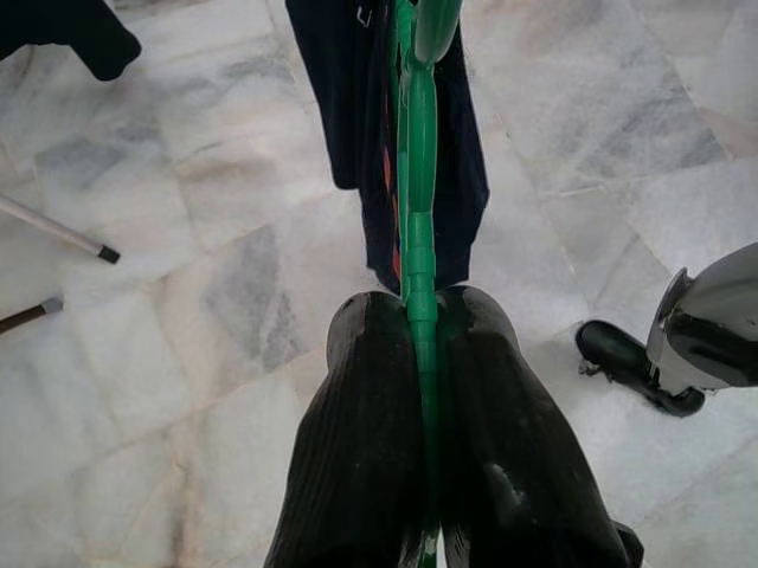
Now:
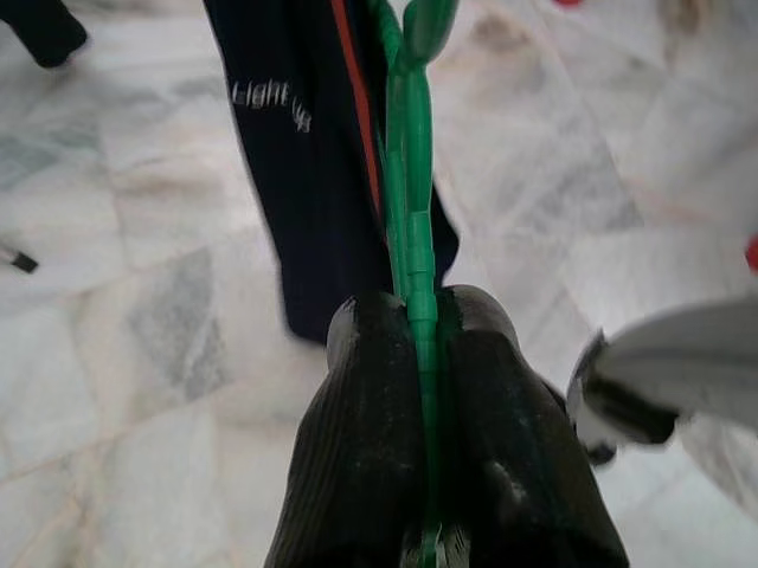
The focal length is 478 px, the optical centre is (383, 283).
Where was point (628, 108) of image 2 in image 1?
[700, 28]
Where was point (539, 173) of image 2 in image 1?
[601, 113]
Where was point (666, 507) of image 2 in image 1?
out of view
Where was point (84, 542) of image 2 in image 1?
[190, 502]
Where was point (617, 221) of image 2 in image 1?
[693, 156]
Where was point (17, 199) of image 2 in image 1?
[95, 196]
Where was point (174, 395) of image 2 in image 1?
[254, 367]
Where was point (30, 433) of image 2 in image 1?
[132, 408]
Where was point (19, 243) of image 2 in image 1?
[102, 236]
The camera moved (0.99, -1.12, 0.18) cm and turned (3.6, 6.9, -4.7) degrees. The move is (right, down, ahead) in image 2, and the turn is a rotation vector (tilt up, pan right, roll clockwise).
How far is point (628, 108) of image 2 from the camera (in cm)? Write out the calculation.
Match in image 1: (700, 28)
Lens distortion: small
Corrected for the turn = (700, 28) rotated by (-3.6, -6.9, 4.7) degrees = (632, 103)
Shift in y = 103 − 108 = -5 px, too small to triangulate
Estimated depth ≈ 94.5 cm
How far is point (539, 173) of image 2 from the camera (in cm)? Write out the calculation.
Match in image 1: (601, 113)
Lens distortion: small
Corrected for the turn = (601, 113) rotated by (-3.6, -6.9, 4.7) degrees = (542, 168)
Shift in y = 168 − 173 = -5 px, too small to triangulate
Estimated depth ≈ 89.5 cm
